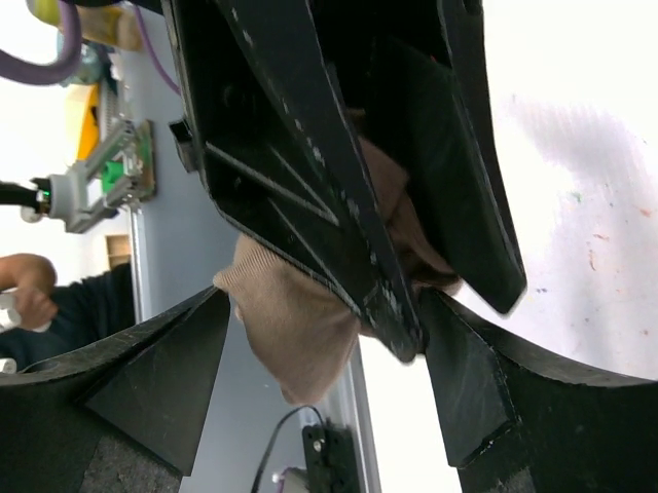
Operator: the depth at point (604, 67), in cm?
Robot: About 25.9 centimeters
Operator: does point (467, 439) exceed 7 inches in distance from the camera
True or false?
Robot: False
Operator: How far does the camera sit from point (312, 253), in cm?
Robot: About 11.4 centimeters
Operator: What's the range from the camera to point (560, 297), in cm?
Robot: About 27.8 centimeters
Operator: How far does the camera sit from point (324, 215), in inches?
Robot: About 3.9 inches
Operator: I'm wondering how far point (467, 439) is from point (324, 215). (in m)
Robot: About 0.064 meters
